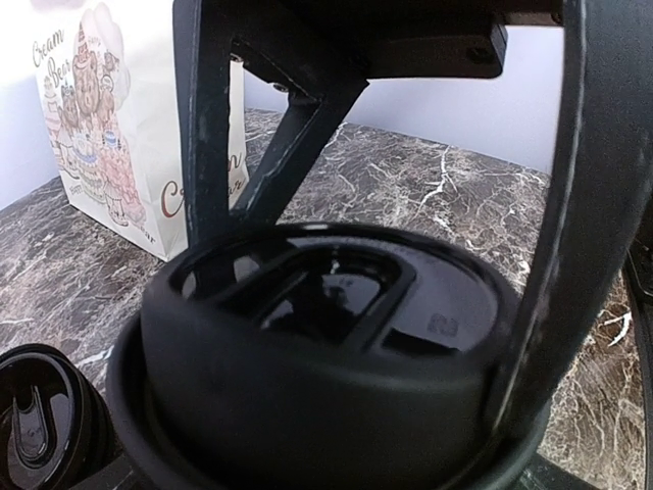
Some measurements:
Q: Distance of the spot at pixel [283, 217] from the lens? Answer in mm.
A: 319 millimetres
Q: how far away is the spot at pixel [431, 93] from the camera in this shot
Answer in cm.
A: 52.4 centimetres
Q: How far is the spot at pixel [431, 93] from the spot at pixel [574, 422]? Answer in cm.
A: 52.0 centimetres
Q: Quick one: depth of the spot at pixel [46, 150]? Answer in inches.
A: 16.2 inches
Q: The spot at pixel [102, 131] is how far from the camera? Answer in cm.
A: 22.9 centimetres
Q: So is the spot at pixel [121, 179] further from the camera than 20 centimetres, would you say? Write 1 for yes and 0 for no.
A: 1
